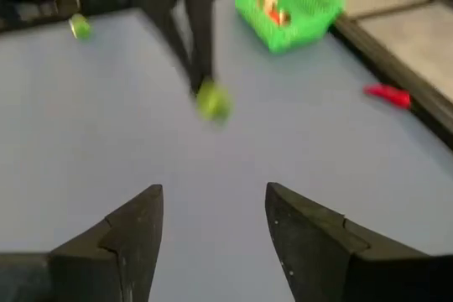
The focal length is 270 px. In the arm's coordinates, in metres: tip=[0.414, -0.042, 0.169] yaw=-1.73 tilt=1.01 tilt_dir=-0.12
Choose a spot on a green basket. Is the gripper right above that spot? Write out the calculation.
Green basket: at (306, 26)
Where the gripper would land: (210, 284)
Offset right in the picture ≈ 0.155 m
Offset up in the picture ≈ 0.336 m
Picture right, in the arm's axes = (cos(yaw), sin(yaw)) = (cos(-1.73), sin(-1.73)) = (-0.159, -0.987)
Picture up, in the arm's axes = (-sin(yaw), cos(yaw)) = (0.987, -0.159)
Move = offset right × picture right + offset up × picture up = 0.155 × (-0.159, -0.987) + 0.336 × (0.987, -0.159) = (0.307, -0.206) m
Goal = tip + move = (0.414, -0.042) + (0.307, -0.206) = (0.721, -0.248) m
Distance to move = √(0.307² + (-0.206)²) = 0.370 m
Lined up (within 0.02 m)? 0.370 ≥ 0.02, so no
